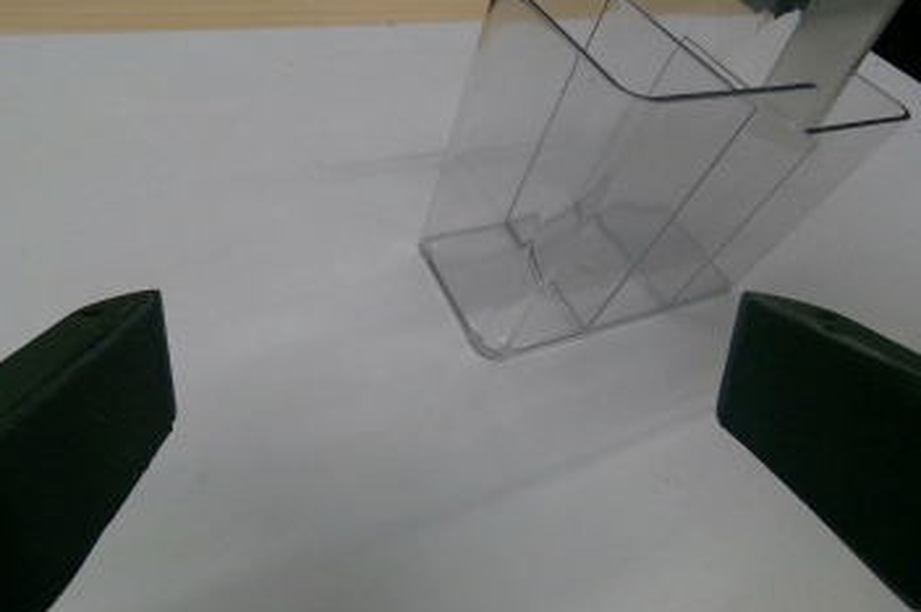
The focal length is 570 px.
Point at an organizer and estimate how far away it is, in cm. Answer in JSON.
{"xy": [637, 168], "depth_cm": 13.4}
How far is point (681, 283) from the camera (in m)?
0.21
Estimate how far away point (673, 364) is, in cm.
20.6
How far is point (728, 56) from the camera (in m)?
0.21
